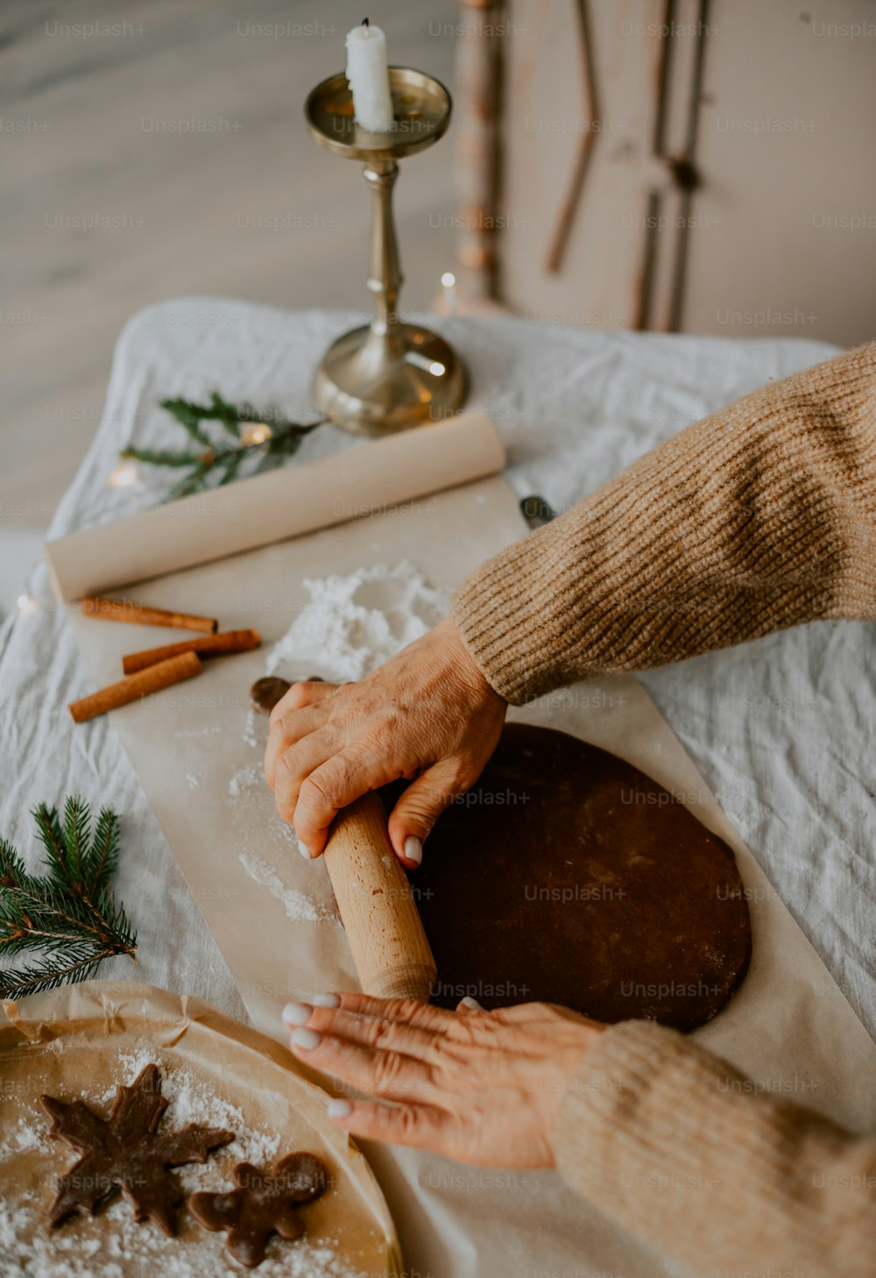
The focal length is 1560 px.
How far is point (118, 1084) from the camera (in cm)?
86.4
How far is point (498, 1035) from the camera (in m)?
0.83
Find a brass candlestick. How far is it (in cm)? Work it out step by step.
Pixel: (388, 345)
Endpoints: (391, 67), (391, 432)
Span in the image = 432 − 67 = 365 px
Actual span ≈ 27.9 cm
Distance = focal length × actual span / span in the image = 1560 × 27.9 / 365 = 119.2 cm
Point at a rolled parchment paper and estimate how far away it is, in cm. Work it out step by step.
Pixel: (275, 505)
Endpoints: (52, 574), (497, 440)
Span in the image = √((497 − 52)² + (574 − 440)²) = 465 px
Actual span ≈ 33.5 cm
Distance = focal length × actual span / span in the image = 1560 × 33.5 / 465 = 112.4 cm
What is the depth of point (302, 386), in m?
1.24
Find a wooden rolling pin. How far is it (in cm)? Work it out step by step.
Pixel: (377, 905)
Endpoints: (349, 808), (405, 997)
Span in the image = √((405 − 349)² + (997 − 808)²) = 197 px
Actual span ≈ 11.3 cm
Distance = focal length × actual span / span in the image = 1560 × 11.3 / 197 = 89.5 cm
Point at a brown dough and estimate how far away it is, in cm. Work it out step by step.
Pixel: (580, 890)
Endpoints: (396, 792), (746, 962)
Span in the image = √((746 − 396)² + (962 − 792)²) = 389 px
Actual span ≈ 23.2 cm
Distance = focal length × actual span / span in the image = 1560 × 23.2 / 389 = 93.0 cm
